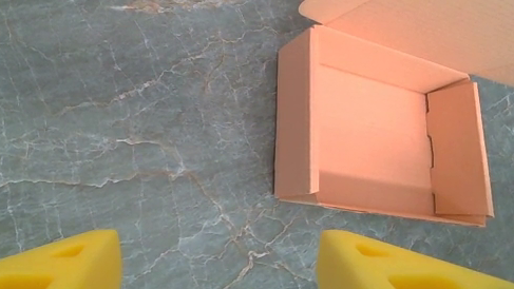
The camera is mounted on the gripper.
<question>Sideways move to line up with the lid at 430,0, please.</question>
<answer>Right 10.9 cm.</answer>
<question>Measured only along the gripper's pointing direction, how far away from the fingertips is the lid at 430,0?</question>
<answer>14.7 cm.</answer>
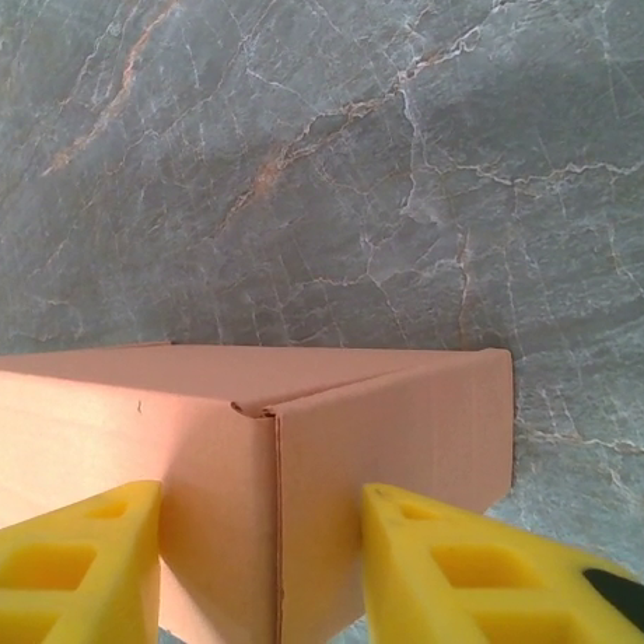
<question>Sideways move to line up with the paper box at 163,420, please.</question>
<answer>Left 1.8 cm.</answer>
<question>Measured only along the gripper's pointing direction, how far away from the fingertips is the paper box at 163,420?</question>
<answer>0.7 cm.</answer>
